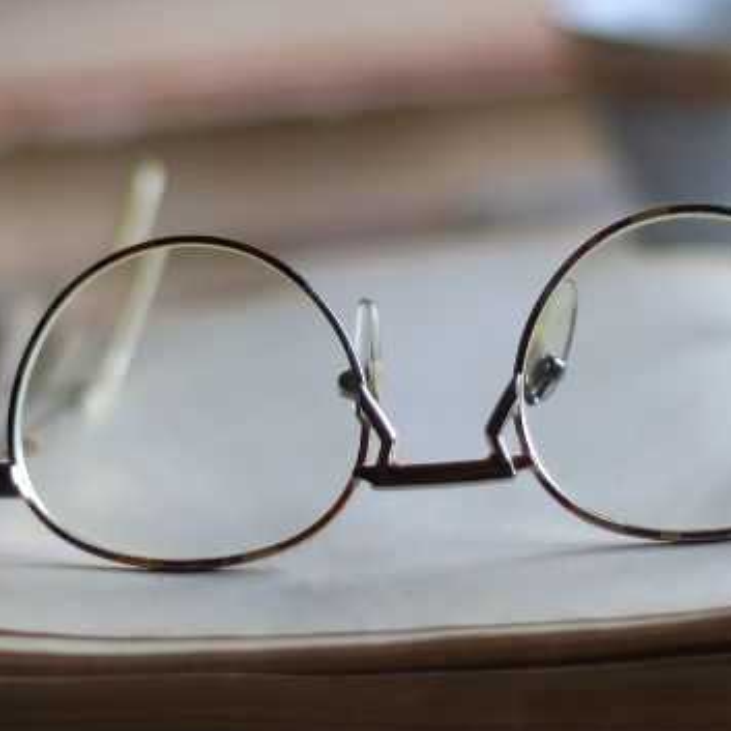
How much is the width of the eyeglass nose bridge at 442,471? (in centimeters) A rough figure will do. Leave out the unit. 2
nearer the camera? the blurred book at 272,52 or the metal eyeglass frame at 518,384 metal eyeglass frame
